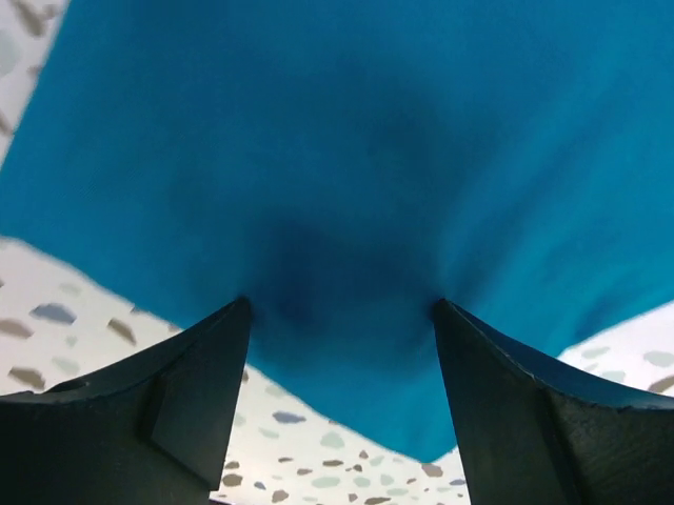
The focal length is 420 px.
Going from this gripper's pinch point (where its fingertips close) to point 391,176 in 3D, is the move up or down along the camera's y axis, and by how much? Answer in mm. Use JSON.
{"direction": "up", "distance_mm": 44}

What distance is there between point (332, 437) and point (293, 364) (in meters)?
0.111

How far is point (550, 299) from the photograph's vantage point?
16.6 cm

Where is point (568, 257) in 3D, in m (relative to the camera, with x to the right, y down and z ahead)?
(0.084, -0.001, 0.155)

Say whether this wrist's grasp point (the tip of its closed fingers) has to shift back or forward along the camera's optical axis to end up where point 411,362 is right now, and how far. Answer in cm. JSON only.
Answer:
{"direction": "forward", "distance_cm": 2.6}

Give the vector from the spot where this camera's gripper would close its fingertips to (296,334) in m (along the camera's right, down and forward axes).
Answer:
(-0.018, 0.012, 0.015)

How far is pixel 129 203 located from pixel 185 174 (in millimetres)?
22

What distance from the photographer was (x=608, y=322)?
0.173 metres

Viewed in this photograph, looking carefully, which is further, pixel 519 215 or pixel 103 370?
pixel 519 215

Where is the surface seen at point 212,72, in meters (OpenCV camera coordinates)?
(-0.037, -0.052, 0.115)

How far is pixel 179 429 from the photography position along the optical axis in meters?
0.086

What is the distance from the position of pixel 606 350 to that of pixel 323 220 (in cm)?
17.6

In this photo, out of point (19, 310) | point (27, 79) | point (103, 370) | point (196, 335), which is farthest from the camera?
point (19, 310)

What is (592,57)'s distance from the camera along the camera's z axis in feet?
0.379

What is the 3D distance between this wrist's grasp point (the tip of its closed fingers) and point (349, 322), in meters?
0.015

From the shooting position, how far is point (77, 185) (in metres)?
0.130

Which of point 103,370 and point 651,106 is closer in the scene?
point 103,370

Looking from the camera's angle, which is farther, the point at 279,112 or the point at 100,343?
the point at 100,343

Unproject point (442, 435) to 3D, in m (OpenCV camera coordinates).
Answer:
(0.049, 0.089, 0.208)

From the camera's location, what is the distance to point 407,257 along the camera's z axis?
0.486 feet

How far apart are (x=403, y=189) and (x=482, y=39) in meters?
0.048

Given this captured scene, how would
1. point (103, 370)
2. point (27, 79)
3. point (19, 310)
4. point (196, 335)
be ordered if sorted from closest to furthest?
point (103, 370), point (196, 335), point (27, 79), point (19, 310)

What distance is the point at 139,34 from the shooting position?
0.357 ft

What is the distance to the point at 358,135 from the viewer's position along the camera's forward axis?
125 mm

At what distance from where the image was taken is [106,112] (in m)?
0.119

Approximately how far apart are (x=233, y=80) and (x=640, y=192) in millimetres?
138

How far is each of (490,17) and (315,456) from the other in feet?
0.859
